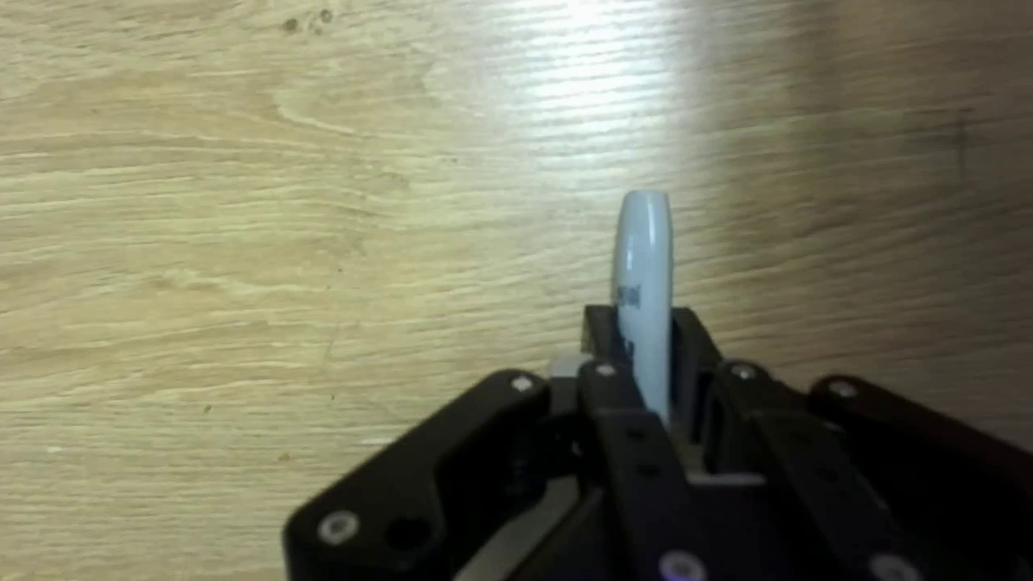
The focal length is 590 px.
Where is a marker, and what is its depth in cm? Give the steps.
Pixel: (645, 257)
Edges: (617, 309), (671, 309)
Apparent span = 671 - 617 = 54 px
Physical span ≈ 1.4 cm
Distance = focal length × physical span / apparent span = 590 × 1.4 / 54 = 15.3 cm
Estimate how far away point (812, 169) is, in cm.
17.1
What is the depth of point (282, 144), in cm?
18.9
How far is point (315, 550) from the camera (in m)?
0.08
